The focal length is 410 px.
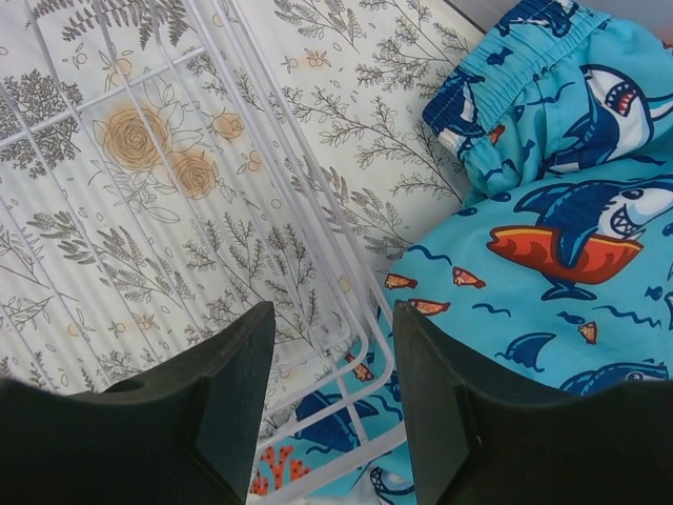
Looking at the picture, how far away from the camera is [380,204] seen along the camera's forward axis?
0.28 meters

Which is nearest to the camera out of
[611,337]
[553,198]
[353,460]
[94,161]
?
[353,460]

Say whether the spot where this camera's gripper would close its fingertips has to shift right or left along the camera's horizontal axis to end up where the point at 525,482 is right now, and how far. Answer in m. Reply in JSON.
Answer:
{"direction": "right", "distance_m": 0.026}

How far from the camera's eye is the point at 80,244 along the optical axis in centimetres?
25.7

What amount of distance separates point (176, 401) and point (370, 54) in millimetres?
261

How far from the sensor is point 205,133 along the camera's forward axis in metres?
0.26

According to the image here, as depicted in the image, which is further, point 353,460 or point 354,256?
point 354,256

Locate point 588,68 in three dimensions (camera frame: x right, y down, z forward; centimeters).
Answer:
(13.0, -9.8, 21.2)

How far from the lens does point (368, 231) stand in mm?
275

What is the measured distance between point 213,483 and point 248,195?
20.7 centimetres

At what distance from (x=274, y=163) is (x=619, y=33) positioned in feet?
0.66

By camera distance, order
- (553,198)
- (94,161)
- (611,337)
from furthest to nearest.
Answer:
(94,161) → (611,337) → (553,198)

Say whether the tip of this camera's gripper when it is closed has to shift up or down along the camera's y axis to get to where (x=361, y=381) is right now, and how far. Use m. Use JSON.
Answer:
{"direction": "down", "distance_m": 0.062}

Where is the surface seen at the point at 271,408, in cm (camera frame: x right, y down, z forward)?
(-4.3, 10.1, 27.5)

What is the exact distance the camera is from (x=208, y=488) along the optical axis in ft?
0.25

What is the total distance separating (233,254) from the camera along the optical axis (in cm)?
26.7

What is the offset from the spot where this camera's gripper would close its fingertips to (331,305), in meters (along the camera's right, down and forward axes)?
(-0.002, 0.013, 0.127)

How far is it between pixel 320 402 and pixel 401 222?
0.425ft

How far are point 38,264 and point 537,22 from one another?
0.32m

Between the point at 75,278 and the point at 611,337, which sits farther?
the point at 75,278

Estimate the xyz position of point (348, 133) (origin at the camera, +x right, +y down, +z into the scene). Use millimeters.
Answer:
(8, -81, 269)

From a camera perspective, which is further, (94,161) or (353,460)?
(94,161)

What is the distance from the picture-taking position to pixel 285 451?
258 mm

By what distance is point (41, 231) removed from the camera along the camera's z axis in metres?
0.26

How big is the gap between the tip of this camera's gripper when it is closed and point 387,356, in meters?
0.10

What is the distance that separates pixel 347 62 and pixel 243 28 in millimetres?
68

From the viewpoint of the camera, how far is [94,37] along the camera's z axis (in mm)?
250
